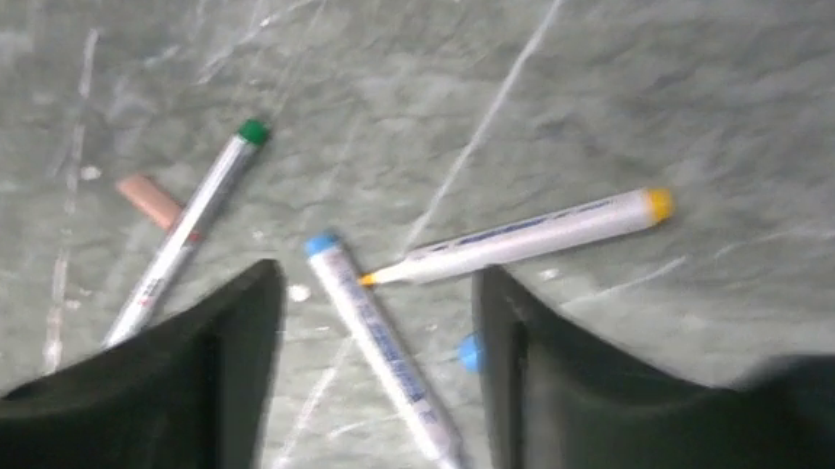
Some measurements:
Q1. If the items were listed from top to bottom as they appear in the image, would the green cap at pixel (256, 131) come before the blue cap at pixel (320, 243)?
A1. Yes

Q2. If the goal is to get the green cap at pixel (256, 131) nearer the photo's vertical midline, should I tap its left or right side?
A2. Left

